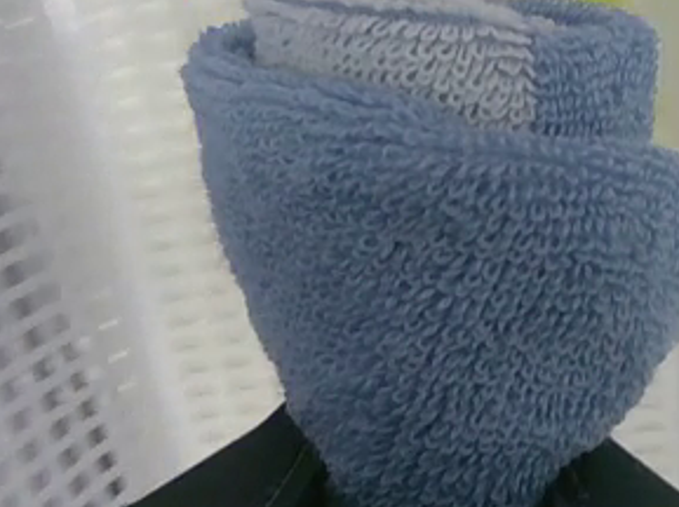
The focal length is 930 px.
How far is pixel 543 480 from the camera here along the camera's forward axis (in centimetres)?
9.1

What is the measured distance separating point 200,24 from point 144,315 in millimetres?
104

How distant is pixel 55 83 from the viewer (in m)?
0.311

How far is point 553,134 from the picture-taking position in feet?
0.286

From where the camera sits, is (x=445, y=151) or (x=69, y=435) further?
(x=69, y=435)

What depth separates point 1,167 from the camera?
29.7cm

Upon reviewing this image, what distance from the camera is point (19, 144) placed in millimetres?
302

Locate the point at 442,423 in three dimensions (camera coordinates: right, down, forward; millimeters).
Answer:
(10, 17, 89)

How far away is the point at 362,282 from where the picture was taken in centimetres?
8.7

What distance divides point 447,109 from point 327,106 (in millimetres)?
11

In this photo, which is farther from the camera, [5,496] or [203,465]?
[5,496]

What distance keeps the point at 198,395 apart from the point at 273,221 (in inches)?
10.53

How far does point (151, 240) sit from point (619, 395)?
258 mm

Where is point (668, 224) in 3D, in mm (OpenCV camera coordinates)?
(32, -3, 86)

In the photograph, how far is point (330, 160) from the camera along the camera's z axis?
8.5 cm

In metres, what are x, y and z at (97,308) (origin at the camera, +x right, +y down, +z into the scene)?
(-0.081, 0.019, 0.330)

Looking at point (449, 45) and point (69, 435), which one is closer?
point (449, 45)

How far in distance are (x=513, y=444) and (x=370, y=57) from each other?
40 millimetres

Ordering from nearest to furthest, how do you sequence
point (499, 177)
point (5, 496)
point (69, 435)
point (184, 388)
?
point (499, 177), point (5, 496), point (69, 435), point (184, 388)

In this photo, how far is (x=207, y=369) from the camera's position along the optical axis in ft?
1.132

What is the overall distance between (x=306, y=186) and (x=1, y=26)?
0.238m

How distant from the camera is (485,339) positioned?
0.086m

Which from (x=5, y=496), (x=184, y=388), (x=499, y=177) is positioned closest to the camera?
(x=499, y=177)
